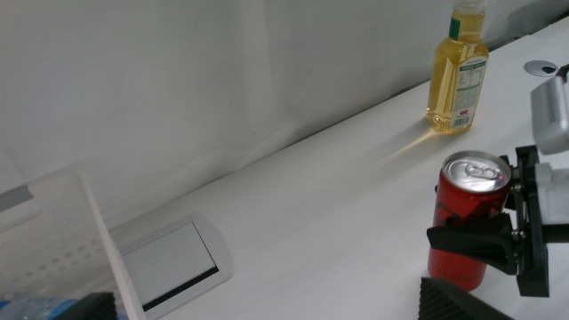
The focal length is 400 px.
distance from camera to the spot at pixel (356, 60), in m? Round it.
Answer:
Looks like 0.60 metres.
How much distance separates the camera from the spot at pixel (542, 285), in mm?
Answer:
Roughly 285 millimetres from the viewpoint.
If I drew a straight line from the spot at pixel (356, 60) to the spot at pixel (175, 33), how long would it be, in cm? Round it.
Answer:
About 28 centimetres apart.
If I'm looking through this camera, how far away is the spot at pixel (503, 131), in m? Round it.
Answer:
The spot at pixel (503, 131) sits about 0.56 metres away.
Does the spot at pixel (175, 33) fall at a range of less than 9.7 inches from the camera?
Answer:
No.
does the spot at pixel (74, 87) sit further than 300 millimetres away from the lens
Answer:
Yes.
